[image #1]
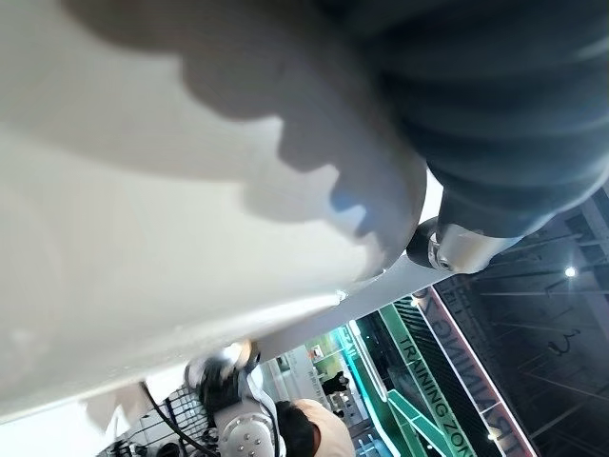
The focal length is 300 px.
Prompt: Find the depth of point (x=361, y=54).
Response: 0.062 m.

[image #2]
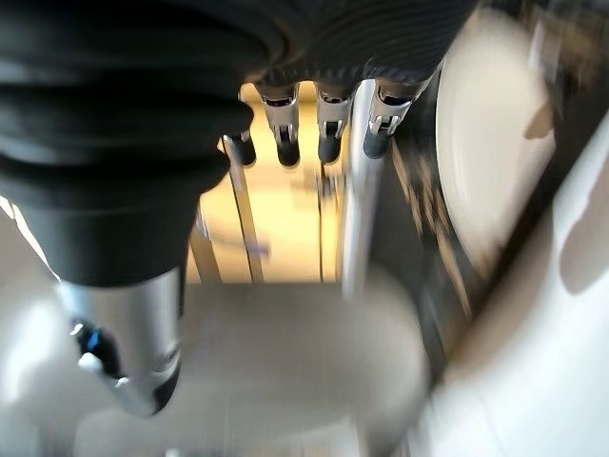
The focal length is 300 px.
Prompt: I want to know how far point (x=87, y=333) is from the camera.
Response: 0.071 m.

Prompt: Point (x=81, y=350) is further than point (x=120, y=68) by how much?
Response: 0.030 m.

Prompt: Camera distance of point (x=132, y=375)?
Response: 0.081 m.

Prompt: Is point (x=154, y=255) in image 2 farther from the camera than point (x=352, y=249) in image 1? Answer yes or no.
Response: No.

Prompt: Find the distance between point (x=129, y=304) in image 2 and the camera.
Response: 0.067 m.

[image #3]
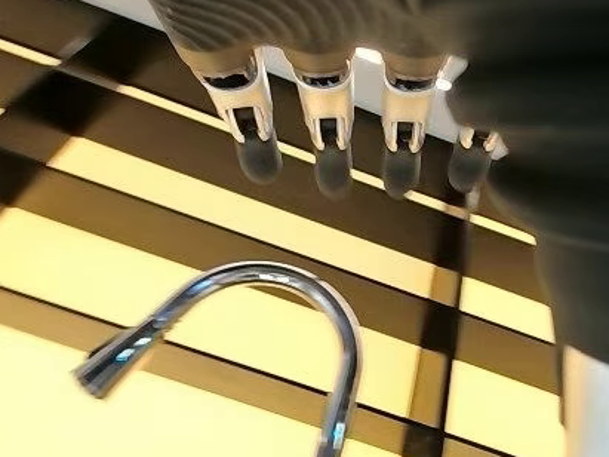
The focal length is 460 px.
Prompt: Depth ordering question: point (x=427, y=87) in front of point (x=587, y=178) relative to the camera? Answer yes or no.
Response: No.

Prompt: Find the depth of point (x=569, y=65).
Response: 0.059 m.

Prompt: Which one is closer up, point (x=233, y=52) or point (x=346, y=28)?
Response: Point (x=346, y=28).

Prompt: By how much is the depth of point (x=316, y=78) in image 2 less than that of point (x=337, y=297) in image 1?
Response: 0.021 m.

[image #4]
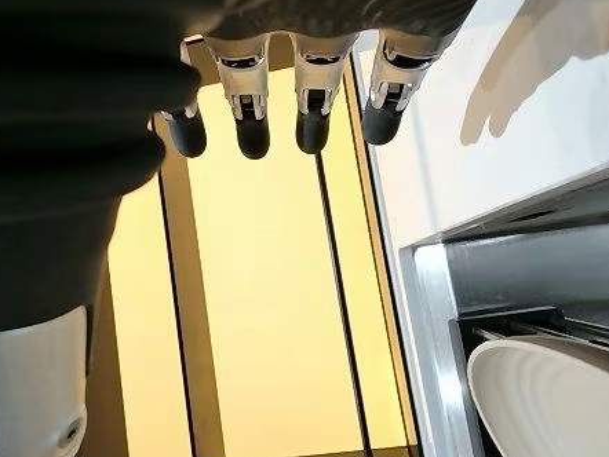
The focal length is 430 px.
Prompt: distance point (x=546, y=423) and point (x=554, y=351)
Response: 0.107 m.

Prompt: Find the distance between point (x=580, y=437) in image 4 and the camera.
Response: 0.232 m.

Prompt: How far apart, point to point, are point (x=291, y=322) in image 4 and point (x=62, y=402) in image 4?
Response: 0.674 m.

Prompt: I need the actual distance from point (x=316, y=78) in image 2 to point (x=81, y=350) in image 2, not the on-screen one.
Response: 0.095 m.

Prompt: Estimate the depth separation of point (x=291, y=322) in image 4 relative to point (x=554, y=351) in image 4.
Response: 0.556 m.

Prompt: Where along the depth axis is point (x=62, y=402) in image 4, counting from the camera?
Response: 0.069 m.

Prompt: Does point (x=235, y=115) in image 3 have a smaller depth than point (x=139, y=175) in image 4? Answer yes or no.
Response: No.

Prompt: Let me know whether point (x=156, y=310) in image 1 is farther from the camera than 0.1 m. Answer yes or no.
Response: No.

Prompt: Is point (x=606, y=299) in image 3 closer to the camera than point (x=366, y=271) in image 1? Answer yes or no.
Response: Yes.

